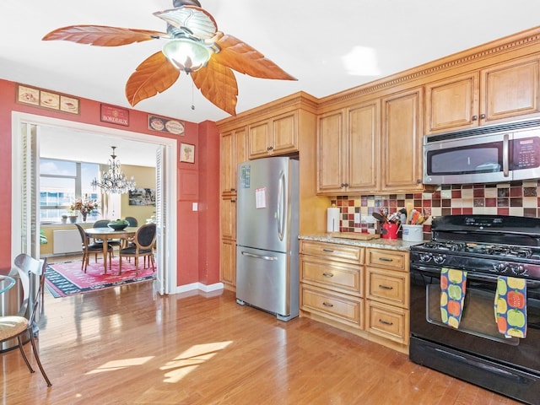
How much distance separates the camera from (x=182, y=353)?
231cm

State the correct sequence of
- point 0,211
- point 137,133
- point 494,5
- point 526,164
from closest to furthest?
point 494,5 → point 526,164 → point 0,211 → point 137,133

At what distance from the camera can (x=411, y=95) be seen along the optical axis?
2525mm

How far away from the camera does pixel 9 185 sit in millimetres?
2660

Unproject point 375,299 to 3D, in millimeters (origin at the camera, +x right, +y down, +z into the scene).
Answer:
(880, 817, 2443)

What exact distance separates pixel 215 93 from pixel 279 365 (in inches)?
76.1

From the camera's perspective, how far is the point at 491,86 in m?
2.12

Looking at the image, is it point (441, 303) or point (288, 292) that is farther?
point (288, 292)

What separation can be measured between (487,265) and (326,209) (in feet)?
5.74

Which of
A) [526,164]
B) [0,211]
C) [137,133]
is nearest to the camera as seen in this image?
[526,164]

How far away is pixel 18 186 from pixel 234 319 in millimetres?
2401

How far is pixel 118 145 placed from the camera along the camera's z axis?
5270 mm

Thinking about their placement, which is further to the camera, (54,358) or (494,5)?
(54,358)

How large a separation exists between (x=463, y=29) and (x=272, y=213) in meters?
2.10

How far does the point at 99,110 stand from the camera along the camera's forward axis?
3.23m

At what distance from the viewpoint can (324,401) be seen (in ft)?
5.76

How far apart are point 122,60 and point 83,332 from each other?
7.94 ft

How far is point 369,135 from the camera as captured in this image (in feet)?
9.15

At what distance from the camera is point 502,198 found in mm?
2309

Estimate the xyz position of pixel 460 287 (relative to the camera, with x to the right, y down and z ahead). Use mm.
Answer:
(1251, 558, 1918)

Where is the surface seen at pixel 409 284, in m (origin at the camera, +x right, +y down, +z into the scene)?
(1.07, 0.63, 2.22)

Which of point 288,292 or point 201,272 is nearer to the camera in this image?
point 288,292

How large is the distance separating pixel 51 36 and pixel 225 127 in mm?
2734
